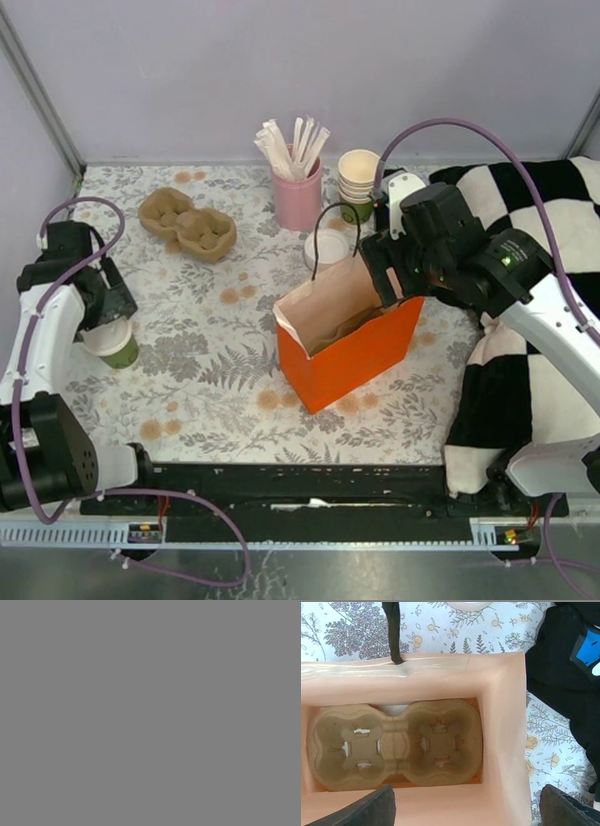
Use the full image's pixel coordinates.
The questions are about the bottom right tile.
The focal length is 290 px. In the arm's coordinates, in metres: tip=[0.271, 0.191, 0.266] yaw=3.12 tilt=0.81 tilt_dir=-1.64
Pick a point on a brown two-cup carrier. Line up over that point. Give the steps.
Brown two-cup carrier: at (392, 748)
Going straight down, the gripper lands at: (458, 756)
Offset right in the image ≈ -0.082 m
Offset up in the image ≈ 0.011 m
Image right, in the arm's axes = (cos(yaw), sin(yaw)) = (cos(3.12), sin(3.12)) = (-1.000, 0.022)
Image up, in the arm's axes = (-sin(yaw), cos(yaw)) = (-0.022, -1.000)
Move = offset right × image right + offset up × image up = -0.082 × (-1.000, 0.022) + 0.011 × (-0.022, -1.000) = (0.082, -0.013) m
Goal = tip + move = (0.271, 0.191) + (0.082, -0.013) = (0.353, 0.178) m
Distance to move = √(0.082² + (-0.013)²) = 0.083 m
Already lined up (within 0.02 m)? 0.083 ≥ 0.02, so no
